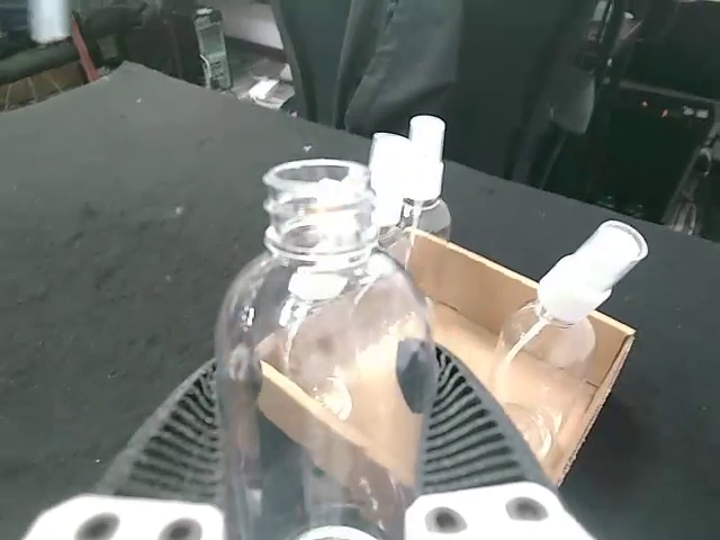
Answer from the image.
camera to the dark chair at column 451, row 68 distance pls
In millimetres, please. About 663 millimetres from the camera.
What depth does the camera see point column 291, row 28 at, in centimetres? Looks like 76.5 centimetres.
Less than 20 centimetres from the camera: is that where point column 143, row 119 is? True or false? false
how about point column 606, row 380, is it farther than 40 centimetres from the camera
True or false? false
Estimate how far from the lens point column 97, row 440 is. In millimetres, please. I'd estimate 275 millimetres.
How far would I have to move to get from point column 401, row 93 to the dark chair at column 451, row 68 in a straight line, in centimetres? I'd say 7.1 centimetres.
